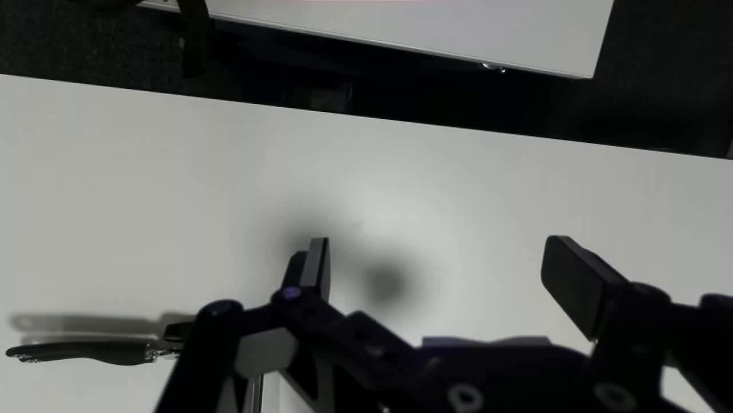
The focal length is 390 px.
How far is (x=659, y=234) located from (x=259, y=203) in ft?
1.723

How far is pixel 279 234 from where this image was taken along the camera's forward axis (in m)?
0.443

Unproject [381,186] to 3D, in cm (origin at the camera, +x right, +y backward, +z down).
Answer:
(2.4, -44.8, -2.3)

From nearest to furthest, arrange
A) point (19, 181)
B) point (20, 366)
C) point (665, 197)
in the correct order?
point (19, 181)
point (20, 366)
point (665, 197)

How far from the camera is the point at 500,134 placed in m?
0.455

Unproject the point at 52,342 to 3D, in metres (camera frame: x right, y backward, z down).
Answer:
(-0.339, -0.433, 0.151)

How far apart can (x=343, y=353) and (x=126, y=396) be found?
50.6cm

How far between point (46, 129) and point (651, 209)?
703 millimetres

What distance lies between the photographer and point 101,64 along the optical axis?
1.058 metres

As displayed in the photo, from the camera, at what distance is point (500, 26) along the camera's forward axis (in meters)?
0.416

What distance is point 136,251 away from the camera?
1.384 ft

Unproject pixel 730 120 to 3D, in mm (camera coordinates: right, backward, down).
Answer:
(1302, -1380, -299)

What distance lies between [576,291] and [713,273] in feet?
2.000

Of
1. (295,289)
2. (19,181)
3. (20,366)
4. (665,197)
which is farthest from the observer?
(665,197)

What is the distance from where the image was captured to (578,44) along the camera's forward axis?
0.436 metres

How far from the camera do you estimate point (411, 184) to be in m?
0.453

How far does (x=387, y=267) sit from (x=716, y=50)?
152.5 cm

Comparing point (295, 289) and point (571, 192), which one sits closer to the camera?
point (295, 289)

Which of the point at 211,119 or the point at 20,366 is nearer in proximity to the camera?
the point at 211,119

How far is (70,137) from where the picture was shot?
0.382 meters

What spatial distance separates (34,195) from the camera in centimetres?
39.1

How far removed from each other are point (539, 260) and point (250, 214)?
368 millimetres
